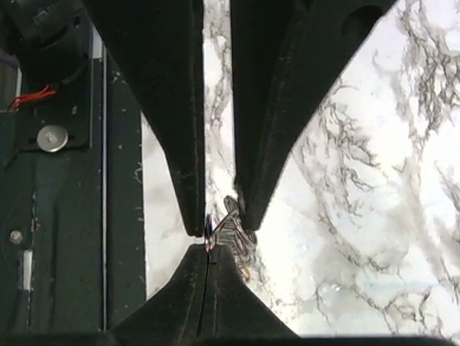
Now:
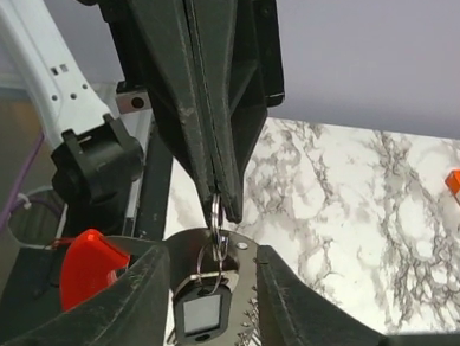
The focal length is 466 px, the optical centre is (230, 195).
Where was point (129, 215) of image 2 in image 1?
[96, 55]
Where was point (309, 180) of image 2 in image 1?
out of view
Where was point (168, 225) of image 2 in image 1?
hidden
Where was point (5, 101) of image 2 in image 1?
out of view
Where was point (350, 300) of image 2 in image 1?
[367, 116]
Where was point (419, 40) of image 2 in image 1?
out of view
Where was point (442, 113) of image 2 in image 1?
out of view
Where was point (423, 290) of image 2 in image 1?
[455, 92]
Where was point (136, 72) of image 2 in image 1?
moved
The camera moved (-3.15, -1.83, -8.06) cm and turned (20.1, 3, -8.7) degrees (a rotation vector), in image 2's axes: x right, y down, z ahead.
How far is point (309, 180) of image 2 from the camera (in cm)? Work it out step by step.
Same point in image 1: out of view, so can't triangulate
Depth by eye ≈ 68.9 cm
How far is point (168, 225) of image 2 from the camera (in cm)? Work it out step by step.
Same point in image 1: hidden, so can't triangulate
Depth by eye ≈ 59.7 cm
